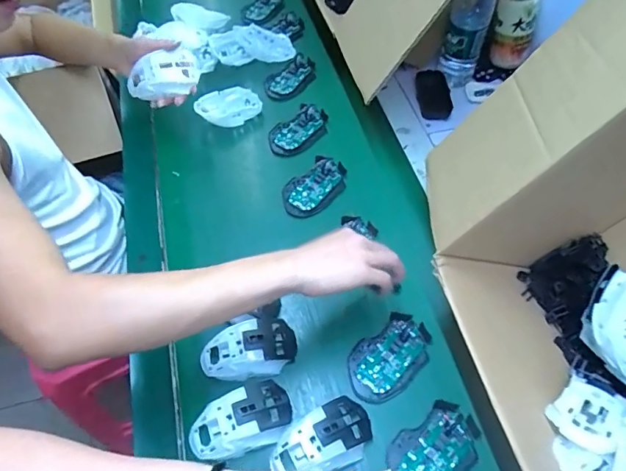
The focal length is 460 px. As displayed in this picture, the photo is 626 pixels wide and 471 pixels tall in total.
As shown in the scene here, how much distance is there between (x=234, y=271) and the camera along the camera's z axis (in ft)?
1.51

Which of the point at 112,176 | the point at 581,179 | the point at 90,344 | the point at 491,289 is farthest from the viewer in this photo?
the point at 112,176

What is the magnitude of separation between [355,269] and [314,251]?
48 millimetres

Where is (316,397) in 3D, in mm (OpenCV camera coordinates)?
(4, 194, 553)

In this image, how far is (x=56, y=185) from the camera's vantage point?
0.67 meters

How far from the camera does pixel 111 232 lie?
804 mm

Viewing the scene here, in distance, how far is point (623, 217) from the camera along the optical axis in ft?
1.81

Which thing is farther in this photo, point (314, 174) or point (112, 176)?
point (112, 176)

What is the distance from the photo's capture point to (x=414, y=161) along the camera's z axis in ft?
2.47

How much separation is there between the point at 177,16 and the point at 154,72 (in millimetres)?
302

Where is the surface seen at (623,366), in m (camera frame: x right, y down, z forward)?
(0.306, 0.129, 0.455)

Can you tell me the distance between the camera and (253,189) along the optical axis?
74.5 cm

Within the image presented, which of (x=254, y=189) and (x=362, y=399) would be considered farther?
(x=254, y=189)

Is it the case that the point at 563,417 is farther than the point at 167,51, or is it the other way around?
the point at 167,51

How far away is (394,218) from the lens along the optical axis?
0.69 meters

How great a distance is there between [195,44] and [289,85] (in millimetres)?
212

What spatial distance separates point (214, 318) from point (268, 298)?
0.06 metres

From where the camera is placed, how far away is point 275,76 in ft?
2.84

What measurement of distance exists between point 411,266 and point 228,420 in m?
0.30

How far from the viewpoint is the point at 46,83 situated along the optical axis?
2.736 ft

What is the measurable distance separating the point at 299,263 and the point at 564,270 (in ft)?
1.10

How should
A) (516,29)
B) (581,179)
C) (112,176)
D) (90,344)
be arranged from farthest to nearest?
(112,176)
(516,29)
(581,179)
(90,344)

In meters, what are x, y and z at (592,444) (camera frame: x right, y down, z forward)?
(0.251, 0.187, 0.415)
